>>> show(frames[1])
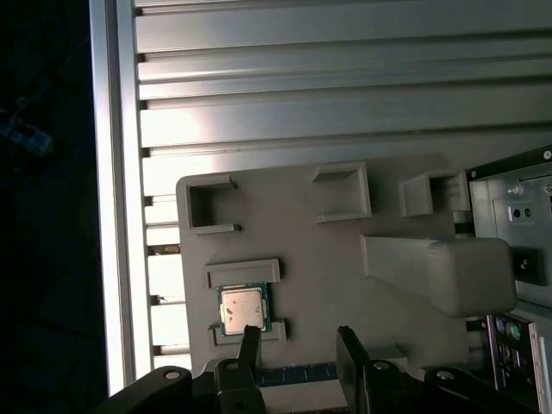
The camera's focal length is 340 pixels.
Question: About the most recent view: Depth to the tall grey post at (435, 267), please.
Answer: 138 millimeters from the camera.

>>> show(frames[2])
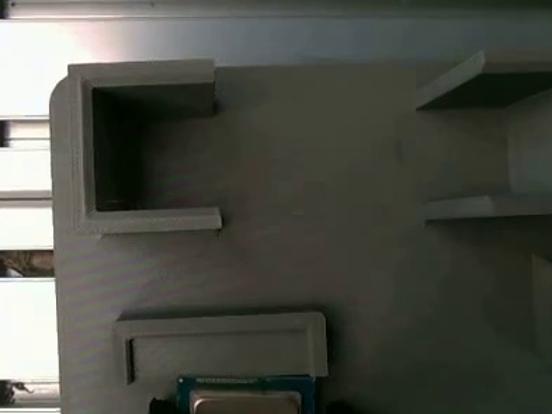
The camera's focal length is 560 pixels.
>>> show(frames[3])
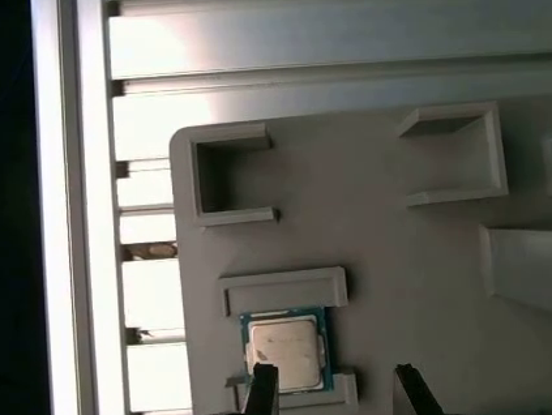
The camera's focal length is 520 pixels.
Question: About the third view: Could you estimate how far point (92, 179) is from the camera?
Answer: Point (92, 179) sits about 253 millimeters away.

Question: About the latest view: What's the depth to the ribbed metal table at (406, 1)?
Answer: Roughly 248 millimeters from the viewpoint.

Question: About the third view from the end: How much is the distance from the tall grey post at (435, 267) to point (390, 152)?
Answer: Roughly 162 millimeters.

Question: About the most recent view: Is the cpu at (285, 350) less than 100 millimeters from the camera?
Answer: Nope

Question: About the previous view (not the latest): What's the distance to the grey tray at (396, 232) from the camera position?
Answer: It's 170 millimeters away.

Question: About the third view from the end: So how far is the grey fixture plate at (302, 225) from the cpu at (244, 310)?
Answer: Approximately 79 millimeters.

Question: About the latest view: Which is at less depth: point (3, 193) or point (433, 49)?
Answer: Should be point (433, 49).

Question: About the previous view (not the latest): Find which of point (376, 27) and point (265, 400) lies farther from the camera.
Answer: Point (376, 27) sits farther back.

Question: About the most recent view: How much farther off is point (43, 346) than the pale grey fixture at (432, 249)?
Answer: by 841 millimeters

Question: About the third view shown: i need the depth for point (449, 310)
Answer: It's 239 millimeters away.

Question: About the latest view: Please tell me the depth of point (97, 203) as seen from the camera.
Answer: Somewhere near 253 millimeters.

